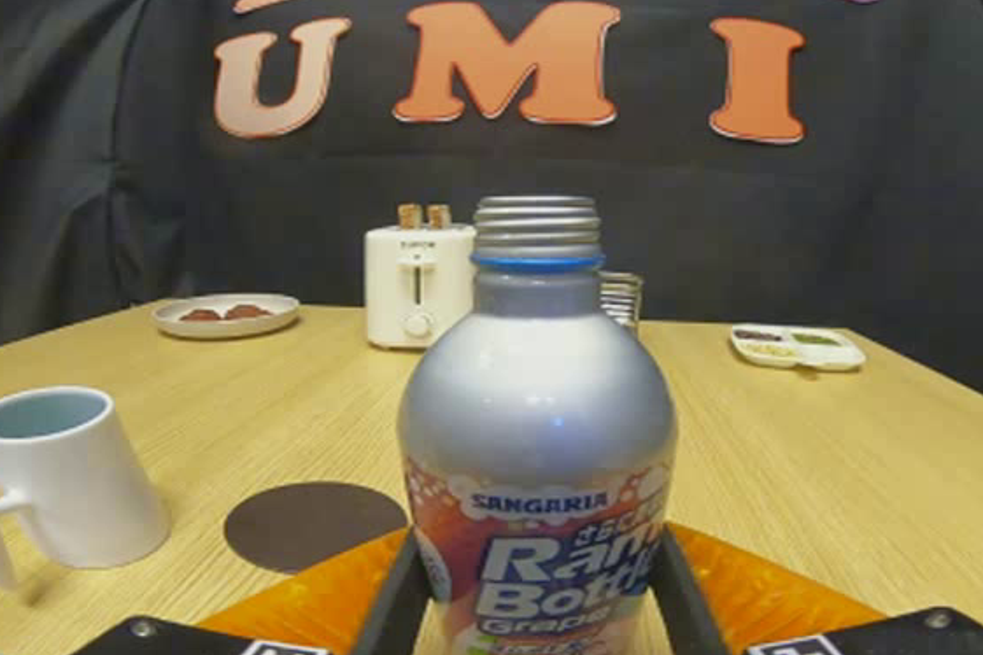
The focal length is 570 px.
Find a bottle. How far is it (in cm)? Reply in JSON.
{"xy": [535, 454], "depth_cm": 10.8}
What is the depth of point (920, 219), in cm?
82.3
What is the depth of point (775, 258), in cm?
89.0
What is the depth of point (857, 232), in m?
0.85
